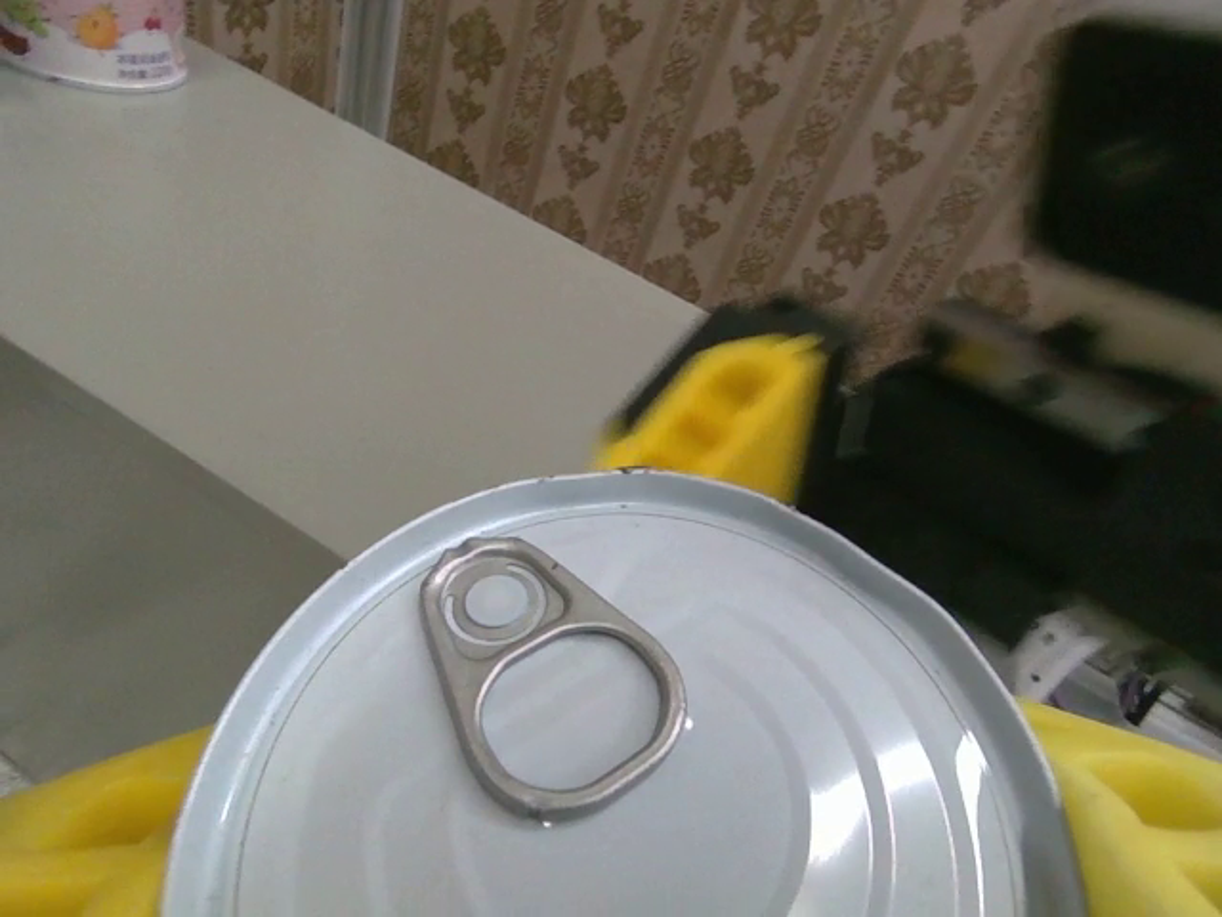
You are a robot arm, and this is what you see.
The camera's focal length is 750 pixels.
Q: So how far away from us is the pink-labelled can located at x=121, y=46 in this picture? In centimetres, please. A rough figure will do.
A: 30
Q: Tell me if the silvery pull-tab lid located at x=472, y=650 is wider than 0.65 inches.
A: yes
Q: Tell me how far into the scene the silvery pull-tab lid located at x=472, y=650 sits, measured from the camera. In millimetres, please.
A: 73
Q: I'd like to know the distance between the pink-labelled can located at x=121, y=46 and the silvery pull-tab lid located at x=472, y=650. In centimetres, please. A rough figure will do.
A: 35
